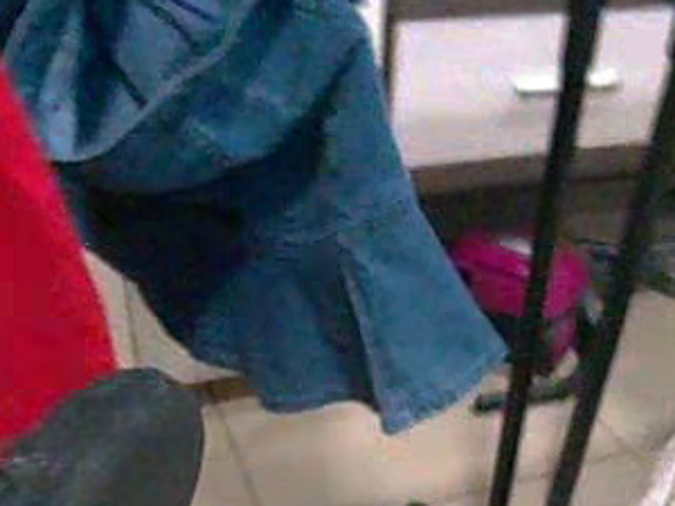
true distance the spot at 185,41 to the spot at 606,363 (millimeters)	682
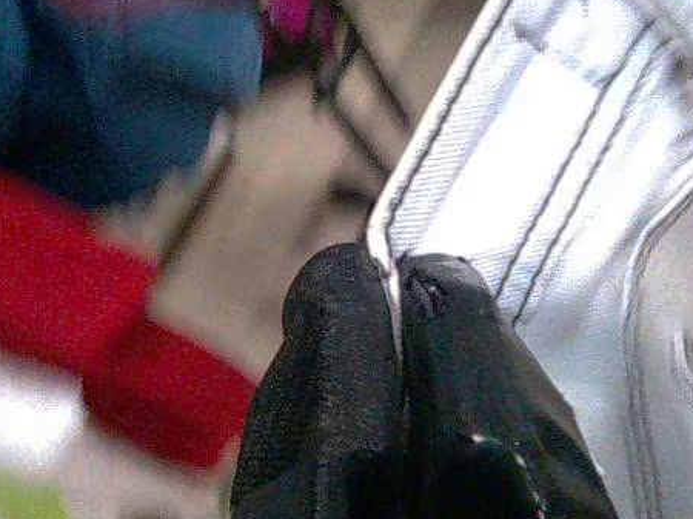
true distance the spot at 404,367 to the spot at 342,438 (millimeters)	16
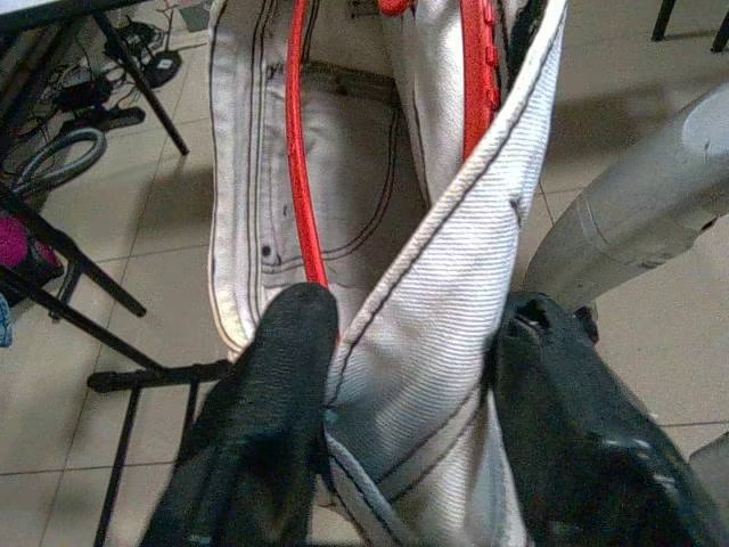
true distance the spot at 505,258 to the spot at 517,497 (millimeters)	39
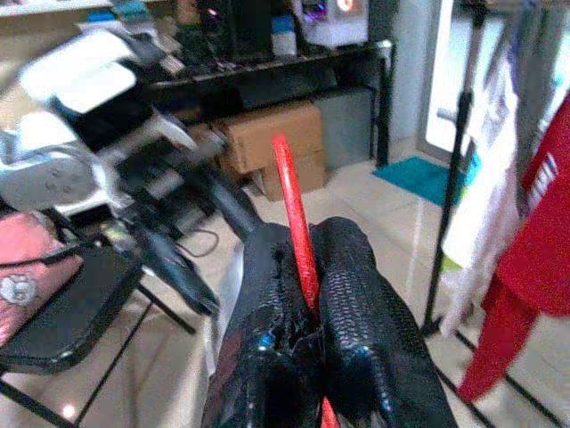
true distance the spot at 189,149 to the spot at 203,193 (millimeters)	26
